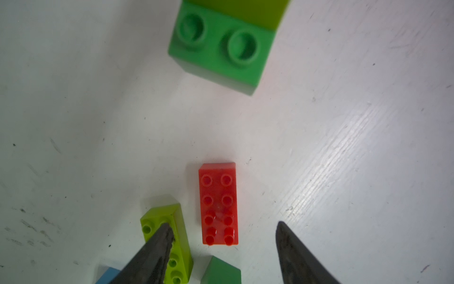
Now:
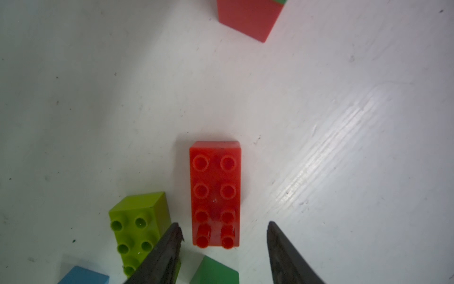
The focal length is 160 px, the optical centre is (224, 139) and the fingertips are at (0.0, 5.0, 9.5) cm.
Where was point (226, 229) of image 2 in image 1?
[227, 230]
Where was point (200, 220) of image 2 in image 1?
[207, 223]
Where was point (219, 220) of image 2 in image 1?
[222, 222]
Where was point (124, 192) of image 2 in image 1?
[149, 205]
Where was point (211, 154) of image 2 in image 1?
[214, 173]
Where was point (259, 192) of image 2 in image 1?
[253, 201]
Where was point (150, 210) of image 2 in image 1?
[170, 217]
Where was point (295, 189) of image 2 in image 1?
[281, 198]
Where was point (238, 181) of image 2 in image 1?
[234, 193]
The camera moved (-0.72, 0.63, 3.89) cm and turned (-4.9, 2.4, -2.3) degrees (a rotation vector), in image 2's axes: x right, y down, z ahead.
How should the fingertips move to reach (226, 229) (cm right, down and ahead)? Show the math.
Match in image 1: (227, 230)
Lens distortion: small, but non-square pixels can throw off triangulation
Depth ≈ 10.3 cm
Right of the camera ≈ 0.1 cm
Down from the camera ≈ 5.4 cm
Offset = (right, down, depth) - fingertips = (0.1, 5.4, 10.3) - (0.0, 5.0, 9.5) = (0.1, 0.4, 0.8) cm
Between the fingers? maybe
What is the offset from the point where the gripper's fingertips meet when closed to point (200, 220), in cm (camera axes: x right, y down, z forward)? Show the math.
Match in image 1: (207, 223)
Lens distortion: small, but non-square pixels can throw off triangulation
Depth ≈ 10.0 cm
Right of the camera ≈ -1.5 cm
Down from the camera ≈ 4.7 cm
Offset = (right, down, depth) - fingertips = (-1.5, 4.7, 10.0) - (0.0, 5.0, 9.5) = (-1.5, -0.3, 0.5) cm
Between the fingers? maybe
